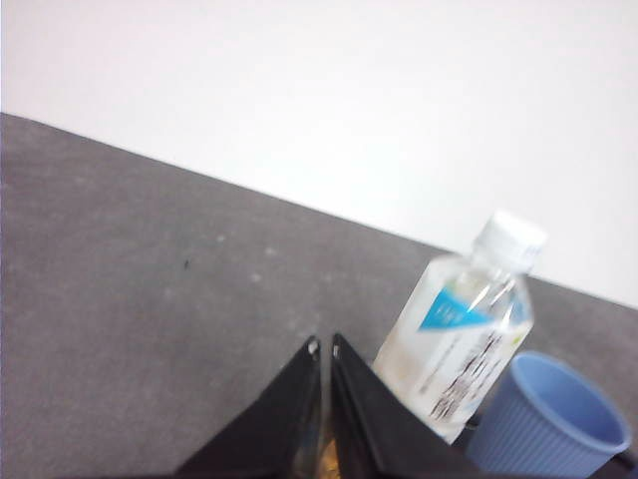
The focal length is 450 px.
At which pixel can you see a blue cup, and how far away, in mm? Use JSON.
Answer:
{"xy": [548, 424], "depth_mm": 285}

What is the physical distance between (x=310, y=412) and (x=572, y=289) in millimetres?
966

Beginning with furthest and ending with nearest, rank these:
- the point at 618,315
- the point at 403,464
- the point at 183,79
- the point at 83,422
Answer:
the point at 618,315 → the point at 183,79 → the point at 83,422 → the point at 403,464

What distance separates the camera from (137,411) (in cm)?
31.2

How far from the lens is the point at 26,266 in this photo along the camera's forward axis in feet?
1.30

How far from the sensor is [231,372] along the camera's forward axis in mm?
374

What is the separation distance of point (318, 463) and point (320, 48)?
0.58 m

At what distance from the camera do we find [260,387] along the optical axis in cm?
37.3

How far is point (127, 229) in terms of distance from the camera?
50.8 cm

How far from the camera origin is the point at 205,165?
2.425 feet

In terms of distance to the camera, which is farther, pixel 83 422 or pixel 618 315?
pixel 618 315

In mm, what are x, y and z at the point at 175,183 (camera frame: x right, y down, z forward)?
(-221, -84, 667)

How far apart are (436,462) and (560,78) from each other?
804 mm

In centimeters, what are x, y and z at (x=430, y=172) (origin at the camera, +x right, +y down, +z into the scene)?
(17.9, -11.7, 78.0)

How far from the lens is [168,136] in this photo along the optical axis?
2.343 feet

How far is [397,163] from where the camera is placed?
767 mm

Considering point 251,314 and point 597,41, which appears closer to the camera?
point 251,314

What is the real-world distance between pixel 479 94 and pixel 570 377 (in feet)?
1.67
